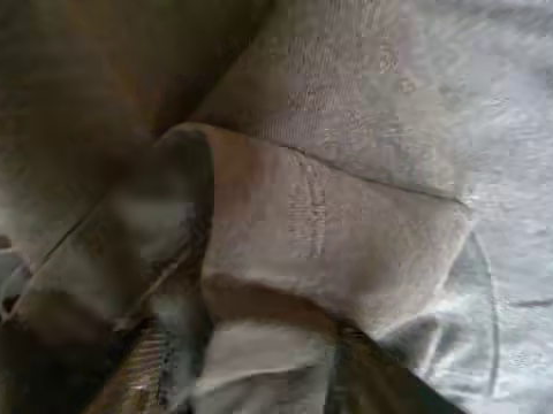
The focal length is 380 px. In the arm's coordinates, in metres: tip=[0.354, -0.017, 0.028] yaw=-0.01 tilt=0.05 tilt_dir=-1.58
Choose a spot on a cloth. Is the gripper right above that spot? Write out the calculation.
Cloth: at (345, 207)
Going straight down, the gripper lands at: (248, 340)
Error right in the picture ≈ 0.024 m
Error up in the picture ≈ 0.031 m
Picture right, in the arm's axes = (cos(yaw), sin(yaw)) = (cos(-0.01), sin(-0.01)) = (1.000, -0.010)
Picture up, in the arm's axes = (-sin(yaw), cos(yaw)) = (0.010, 1.000)
Move = error right × picture right + error up × picture up = 0.024 × (1.000, -0.010) + 0.031 × (0.010, 1.000) = (0.024, 0.031) m
Goal = tip + move = (0.354, -0.017) + (0.024, 0.031) = (0.378, 0.014) m
Length of the move = √(0.024² + 0.031²) = 0.039 m
Lined up (within 0.02 m)? 0.039 ≥ 0.02, so no
